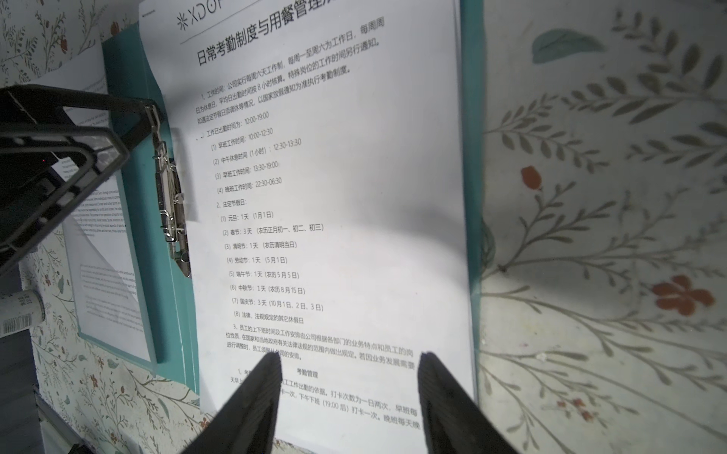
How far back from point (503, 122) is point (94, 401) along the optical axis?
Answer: 25.5 cm
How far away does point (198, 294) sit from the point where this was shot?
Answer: 21.3 cm
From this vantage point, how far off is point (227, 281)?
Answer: 19.6 cm
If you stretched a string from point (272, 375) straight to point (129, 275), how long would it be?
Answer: 27.8 cm
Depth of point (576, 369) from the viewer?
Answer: 11.1 cm
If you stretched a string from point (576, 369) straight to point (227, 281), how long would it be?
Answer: 21.1 cm
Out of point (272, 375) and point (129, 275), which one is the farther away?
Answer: Point (129, 275)
